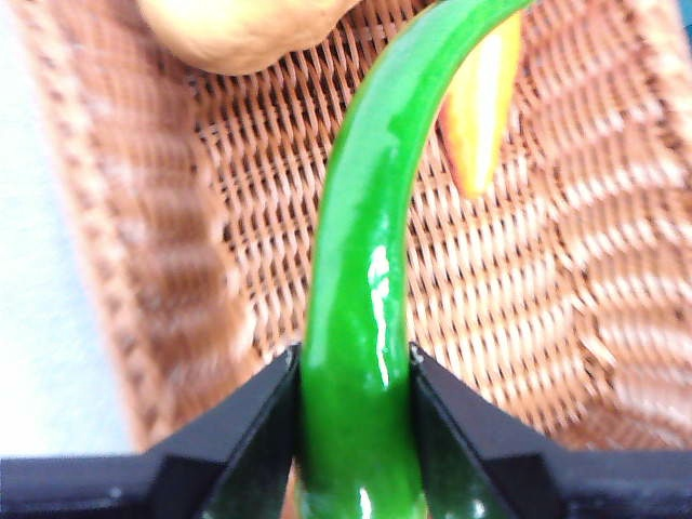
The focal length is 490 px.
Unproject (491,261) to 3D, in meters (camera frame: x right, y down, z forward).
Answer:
(0.059, 0.000, 0.210)

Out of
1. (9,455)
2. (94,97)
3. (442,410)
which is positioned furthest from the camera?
(9,455)

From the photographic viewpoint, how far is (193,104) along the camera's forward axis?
0.657 ft

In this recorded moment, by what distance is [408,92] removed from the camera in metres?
0.11

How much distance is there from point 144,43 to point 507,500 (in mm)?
187

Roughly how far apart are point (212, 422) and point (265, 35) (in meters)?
0.13

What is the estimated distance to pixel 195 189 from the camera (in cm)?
18.9

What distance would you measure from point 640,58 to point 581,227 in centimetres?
6.5

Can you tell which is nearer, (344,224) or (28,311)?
(344,224)

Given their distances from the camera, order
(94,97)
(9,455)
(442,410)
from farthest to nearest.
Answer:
(9,455) → (94,97) → (442,410)

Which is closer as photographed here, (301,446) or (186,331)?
(301,446)

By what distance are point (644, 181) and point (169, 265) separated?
0.549ft

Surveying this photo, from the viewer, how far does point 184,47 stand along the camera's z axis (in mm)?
164

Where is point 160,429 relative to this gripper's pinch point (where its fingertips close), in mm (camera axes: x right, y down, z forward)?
(-55, 21, 7)

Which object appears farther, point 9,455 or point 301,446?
point 9,455

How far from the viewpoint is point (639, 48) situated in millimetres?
167

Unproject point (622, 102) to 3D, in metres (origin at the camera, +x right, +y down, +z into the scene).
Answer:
(0.096, -0.057, 0.176)

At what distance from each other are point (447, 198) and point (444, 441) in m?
0.13

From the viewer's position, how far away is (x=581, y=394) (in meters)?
0.21

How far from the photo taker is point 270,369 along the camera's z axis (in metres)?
0.11

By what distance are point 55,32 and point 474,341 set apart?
183 millimetres

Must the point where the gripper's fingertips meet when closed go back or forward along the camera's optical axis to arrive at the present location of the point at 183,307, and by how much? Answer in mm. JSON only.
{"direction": "forward", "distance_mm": 29}

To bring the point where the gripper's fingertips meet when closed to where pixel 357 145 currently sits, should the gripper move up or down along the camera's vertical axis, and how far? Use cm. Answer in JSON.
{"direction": "up", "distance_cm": 5.3}

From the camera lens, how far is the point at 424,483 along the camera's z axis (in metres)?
0.10

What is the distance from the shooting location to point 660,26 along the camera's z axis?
0.16 m

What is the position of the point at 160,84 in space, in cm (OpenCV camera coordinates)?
(-7.2, -6.6, 18.5)

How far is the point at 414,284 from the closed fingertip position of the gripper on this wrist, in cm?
7.9
